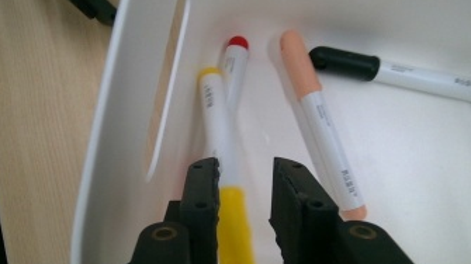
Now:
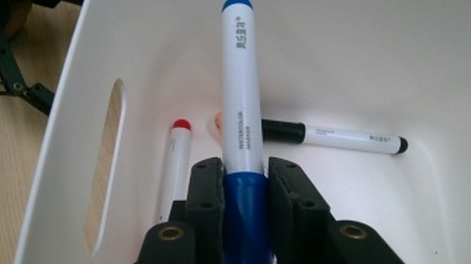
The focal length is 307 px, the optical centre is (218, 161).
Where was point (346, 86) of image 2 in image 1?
[452, 12]
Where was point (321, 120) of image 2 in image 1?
[401, 54]
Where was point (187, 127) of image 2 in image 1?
[245, 46]
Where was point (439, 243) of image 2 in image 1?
out of view
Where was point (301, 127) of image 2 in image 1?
[375, 61]
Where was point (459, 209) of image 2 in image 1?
out of view
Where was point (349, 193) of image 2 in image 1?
[416, 143]
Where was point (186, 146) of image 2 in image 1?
[241, 69]
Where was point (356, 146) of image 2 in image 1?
[437, 91]
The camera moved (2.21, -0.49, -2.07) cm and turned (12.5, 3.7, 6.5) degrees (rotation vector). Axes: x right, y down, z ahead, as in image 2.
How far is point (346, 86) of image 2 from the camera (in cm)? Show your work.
Match in image 1: (452, 12)
Lens distortion: small
Without the rotation = (452, 12) rotated by (-12.5, -3.7, -6.5) degrees = (393, 71)
Shift in x = 393 - 346 = 47 px
Pixels from centre = 393 - 218 = 175 px
Depth = (focal length * move right - pixels from centre * move ahead) / shift = (307 * 2.21 - 175 * (-2.07)) / 47 = (678.47 - (-362.25)) / 47 = 1040.72 / 47 = 22.1 cm
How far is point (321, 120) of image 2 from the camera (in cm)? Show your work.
Match in image 1: (401, 54)
Lens distortion: small
Without the rotation = (401, 54) rotated by (-12.5, -3.7, -6.5) degrees = (358, 110)
Shift in x = 358 - 321 = 37 px
Pixels from centre = 358 - 218 = 140 px
Depth = (focal length * move right - pixels from centre * move ahead) / shift = (307 * 2.21 - 140 * (-2.07)) / 37 = (678.47 - (-289.8)) / 37 = 968.27 / 37 = 26.2 cm
